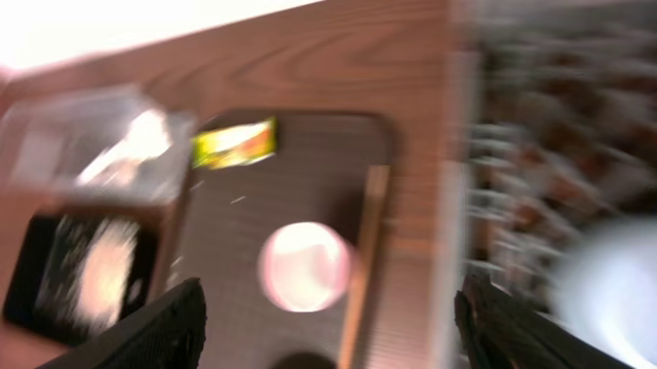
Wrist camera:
L/R of the yellow-green snack wrapper w.r.t. gripper: left
the yellow-green snack wrapper axial distance ahead of gripper: 36.1 cm
